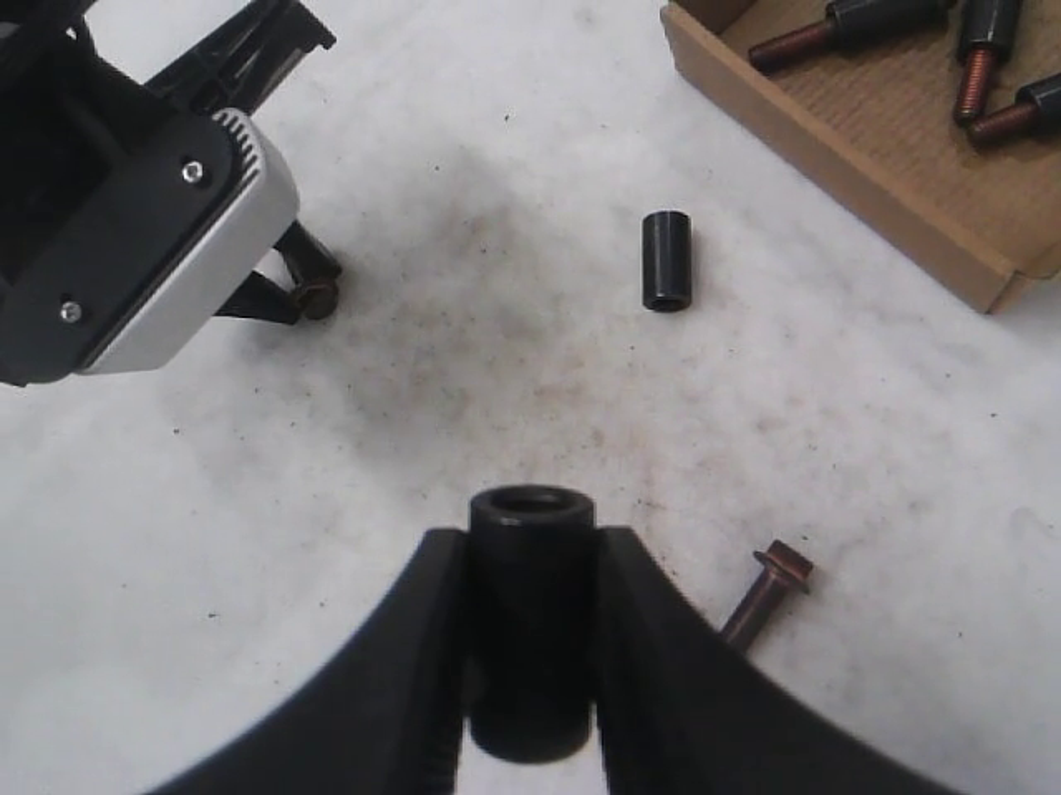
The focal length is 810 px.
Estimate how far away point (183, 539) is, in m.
0.331
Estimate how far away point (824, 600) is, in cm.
26.4
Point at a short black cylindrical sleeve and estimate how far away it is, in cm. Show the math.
Location: (531, 663)
Edge pixels: (532, 486), (532, 762)
Size in pixels = 762 - 486 = 276 px
Physical size ~ 3.8 cm
Depth = focal length * physical size / size in pixels = 810 * 3.8 / 276 = 11.2 cm
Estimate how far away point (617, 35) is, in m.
0.339
